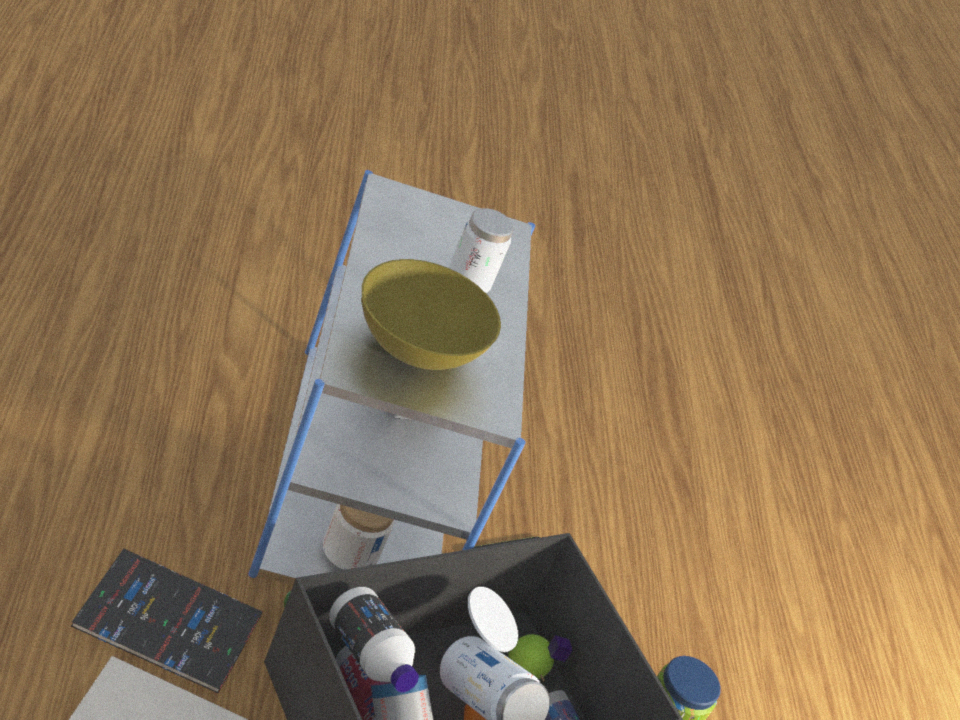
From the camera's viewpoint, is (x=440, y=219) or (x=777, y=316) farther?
(x=777, y=316)

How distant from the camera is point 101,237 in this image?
7.241 feet

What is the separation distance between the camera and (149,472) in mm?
1866

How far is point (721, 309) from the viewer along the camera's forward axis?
2671mm

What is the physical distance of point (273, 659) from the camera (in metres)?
1.668

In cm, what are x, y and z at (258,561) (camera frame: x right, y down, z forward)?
(-29.2, 26.6, 176.7)

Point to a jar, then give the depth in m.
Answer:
(690, 687), 1.762 m

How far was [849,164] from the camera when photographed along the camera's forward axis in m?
3.378

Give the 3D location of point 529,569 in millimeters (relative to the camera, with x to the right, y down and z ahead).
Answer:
(67, 284, 1817)

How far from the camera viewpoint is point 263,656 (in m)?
1.701

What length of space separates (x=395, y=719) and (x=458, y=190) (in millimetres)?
1362

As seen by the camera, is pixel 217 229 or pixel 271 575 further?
pixel 217 229

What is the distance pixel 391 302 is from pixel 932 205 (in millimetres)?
2096

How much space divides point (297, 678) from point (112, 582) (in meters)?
0.281

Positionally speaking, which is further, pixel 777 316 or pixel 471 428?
pixel 777 316

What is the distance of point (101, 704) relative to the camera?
154.1cm

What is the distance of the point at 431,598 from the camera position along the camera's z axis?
1.757m

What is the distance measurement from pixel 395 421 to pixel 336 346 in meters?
0.227
